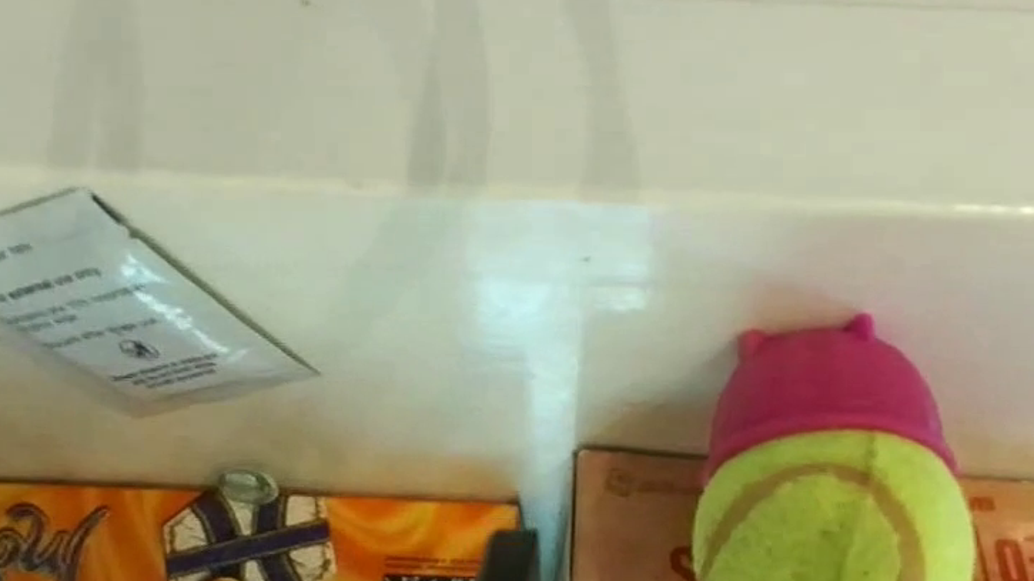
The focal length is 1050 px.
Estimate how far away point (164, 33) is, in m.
0.231
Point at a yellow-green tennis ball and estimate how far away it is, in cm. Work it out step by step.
Pixel: (835, 557)
Endpoints: (697, 572), (973, 547)
Span in pixels = sqrt((973 - 697)^2 + (572 - 547)^2) = 277 px
True span: about 6.1 cm
Depth = focal length * true span / span in pixels = 1050 * 6.1 / 277 = 23.1 cm
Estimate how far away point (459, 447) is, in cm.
31.5
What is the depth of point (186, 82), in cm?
22.4
